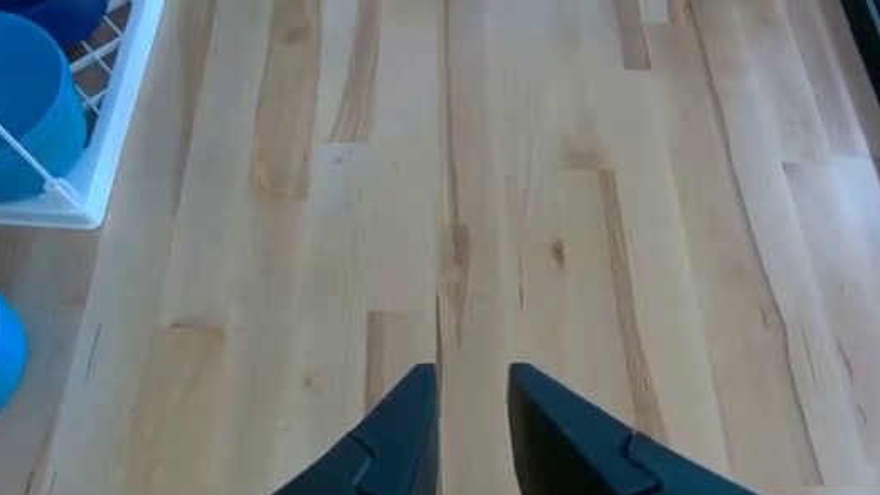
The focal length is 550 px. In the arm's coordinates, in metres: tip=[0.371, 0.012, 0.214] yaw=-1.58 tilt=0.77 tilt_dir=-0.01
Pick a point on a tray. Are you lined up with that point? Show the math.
Tray: pixel (93, 180)
Spot straight below the gripper: (450, 487)
Offset right in the image ≈ -0.234 m
Offset up in the image ≈ 0.186 m
Image right, in the arm's axes = (cos(yaw), sin(yaw)) = (cos(-1.58), sin(-1.58)) = (-0.009, -1.000)
Image up, in the arm's axes = (-sin(yaw), cos(yaw)) = (1.000, -0.009)
Move = offset right × image right + offset up × image up = -0.234 × (-0.009, -1.000) + 0.186 × (1.000, -0.009) = (0.188, 0.232) m
New position = tip + move = (0.371, 0.012) + (0.188, 0.232) = (0.559, 0.244) m
Length of the move = √(0.188² + 0.232²) = 0.299 m
Lined up (within 0.02 m)? 0.299 ≥ 0.02, so no
